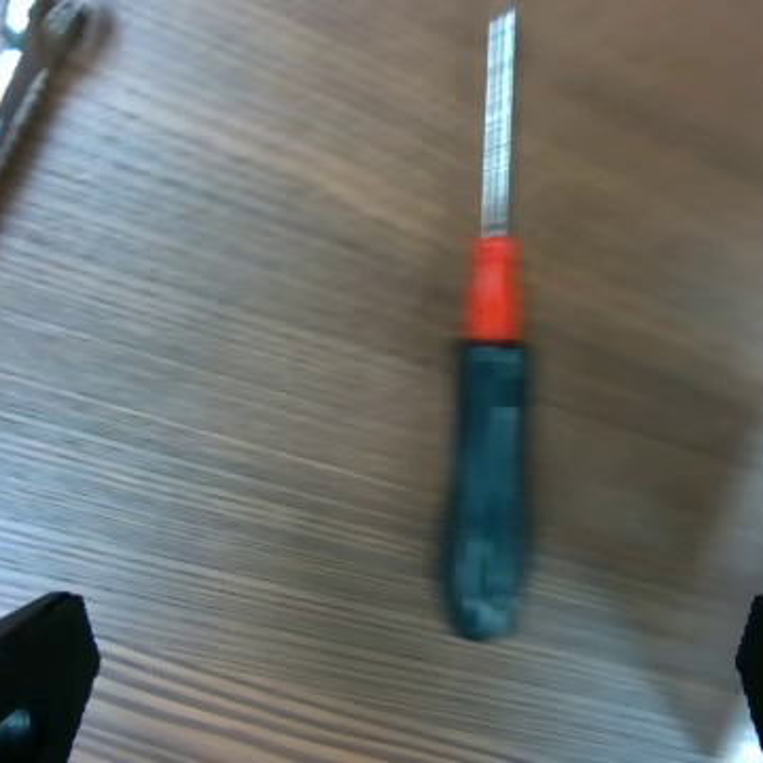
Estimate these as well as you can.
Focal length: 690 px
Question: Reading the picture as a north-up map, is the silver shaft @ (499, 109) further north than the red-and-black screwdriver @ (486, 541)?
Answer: yes

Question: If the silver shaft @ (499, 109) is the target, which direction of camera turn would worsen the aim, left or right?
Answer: left

